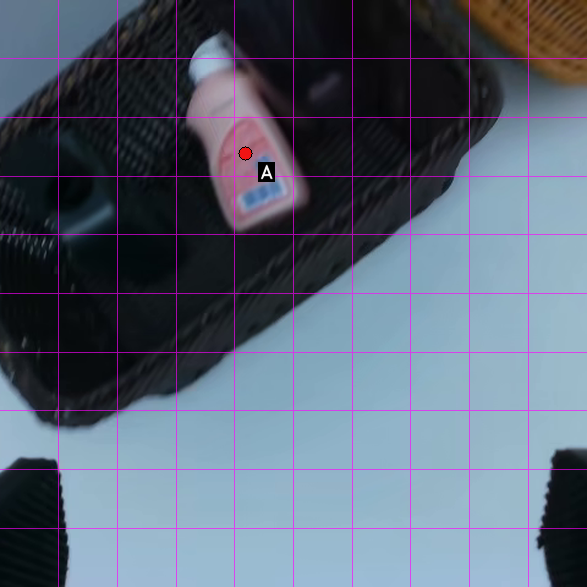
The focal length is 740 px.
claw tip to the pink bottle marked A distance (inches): 13.2
